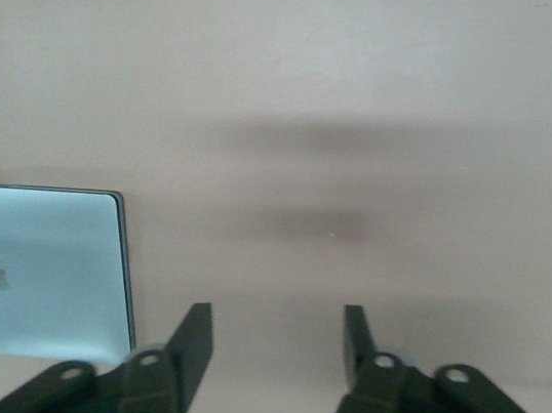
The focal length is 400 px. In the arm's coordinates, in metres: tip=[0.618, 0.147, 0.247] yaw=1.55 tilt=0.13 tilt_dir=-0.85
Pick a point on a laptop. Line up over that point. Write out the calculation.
Laptop: pixel (47, 272)
Where the gripper would land: (317, 190)
Offset right in the image ≈ -0.305 m
Offset up in the image ≈ -0.096 m
Image right, in the arm's axes = (cos(yaw), sin(yaw)) = (cos(1.55), sin(1.55)) = (0.021, 1.000)
Image up, in the arm's axes = (-sin(yaw), cos(yaw)) = (-1.000, 0.021)
Move = offset right × image right + offset up × image up = -0.305 × (0.021, 1.000) + (-0.096) × (-1.000, 0.021) = (0.090, -0.307) m
Target = tip + move = (0.618, 0.147) + (0.090, -0.307) = (0.708, -0.160) m
Distance to move = √(0.090² + (-0.307)²) = 0.320 m
Lined up already (within 0.02 m)? 0.320 ≥ 0.02, so no
